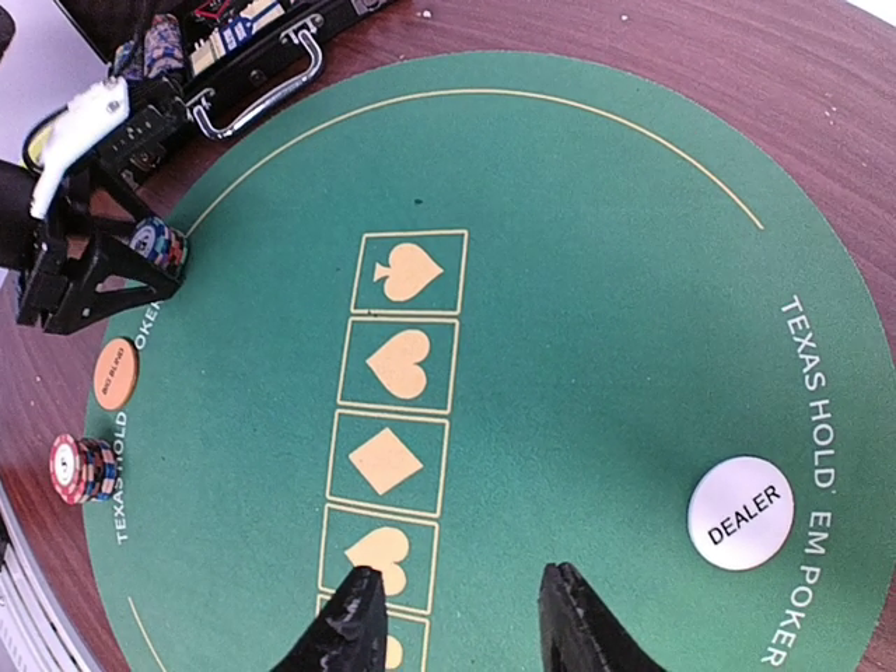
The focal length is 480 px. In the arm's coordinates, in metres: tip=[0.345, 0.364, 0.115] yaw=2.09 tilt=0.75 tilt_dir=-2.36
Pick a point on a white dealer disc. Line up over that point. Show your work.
White dealer disc: pixel (742, 503)
Where the gripper would land: (518, 536)
Gap right in the image ≈ 0.094 m
Gap up in the image ≈ 0.006 m
Image right, in the arm's axes = (cos(yaw), sin(yaw)) = (cos(2.09), sin(2.09)) = (-0.496, 0.868)
Image up, in the arm's axes = (-sin(yaw), cos(yaw)) = (-0.868, -0.496)
Move = gap right * image right + gap up * image up = 0.094 * (-0.496, 0.868) + 0.006 * (-0.868, -0.496) = (-0.052, 0.079) m
New position = tip + move = (0.345, 0.364) + (-0.052, 0.079) = (0.293, 0.443) m
Distance to move = sqrt((-0.052)^2 + 0.079^2) = 0.095 m
Lined up already (within 0.02 m)? 0.095 >= 0.02, so no
